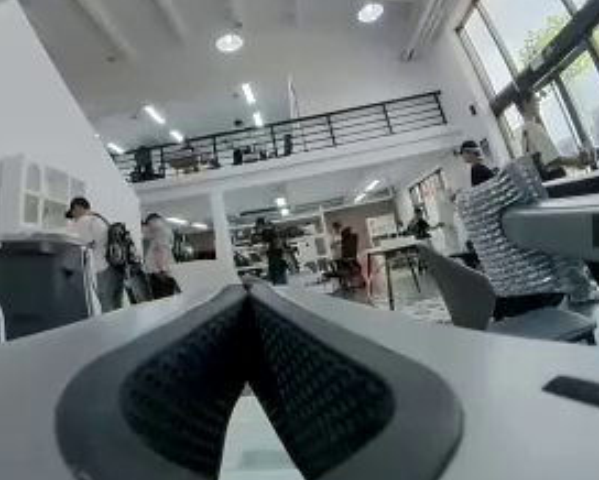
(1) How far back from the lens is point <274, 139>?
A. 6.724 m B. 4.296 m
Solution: A. 6.724 m
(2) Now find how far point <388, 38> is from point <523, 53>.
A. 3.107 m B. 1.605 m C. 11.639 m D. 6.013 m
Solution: A. 3.107 m
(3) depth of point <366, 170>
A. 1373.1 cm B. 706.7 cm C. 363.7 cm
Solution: B. 706.7 cm
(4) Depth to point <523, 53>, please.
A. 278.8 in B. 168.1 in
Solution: B. 168.1 in
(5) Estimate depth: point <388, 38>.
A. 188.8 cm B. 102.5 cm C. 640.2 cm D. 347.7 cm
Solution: C. 640.2 cm
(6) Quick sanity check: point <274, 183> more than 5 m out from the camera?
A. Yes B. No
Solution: A. Yes
